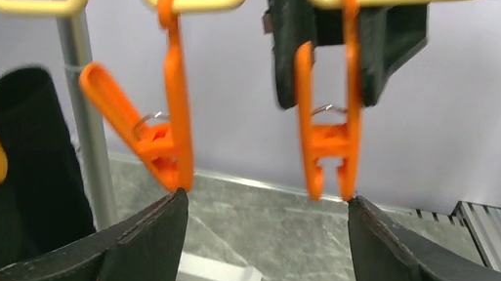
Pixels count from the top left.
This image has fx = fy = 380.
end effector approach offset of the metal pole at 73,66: 169 millimetres.
